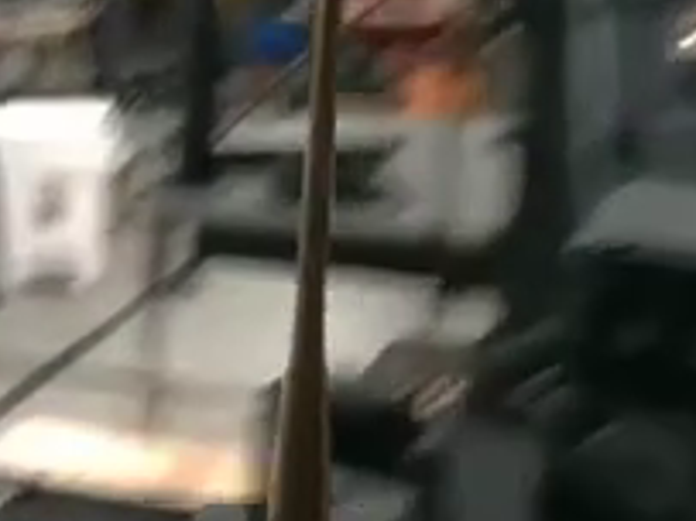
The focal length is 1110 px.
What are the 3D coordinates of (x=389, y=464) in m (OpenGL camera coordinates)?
(0.009, -0.049, -0.270)

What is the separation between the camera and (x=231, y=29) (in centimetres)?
107.7

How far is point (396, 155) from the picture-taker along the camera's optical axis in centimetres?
124.3

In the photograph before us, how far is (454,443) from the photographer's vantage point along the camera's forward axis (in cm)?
26.1

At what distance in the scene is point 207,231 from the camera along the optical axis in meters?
1.075

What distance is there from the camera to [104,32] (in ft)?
15.746

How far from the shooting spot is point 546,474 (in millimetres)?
262

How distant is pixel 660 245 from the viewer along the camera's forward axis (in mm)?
256

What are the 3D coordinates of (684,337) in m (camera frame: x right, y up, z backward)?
(0.073, -0.018, -0.259)

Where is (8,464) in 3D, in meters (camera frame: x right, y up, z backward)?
(-0.256, -0.153, -0.801)

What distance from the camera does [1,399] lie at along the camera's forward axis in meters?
3.019

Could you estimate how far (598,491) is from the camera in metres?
0.260
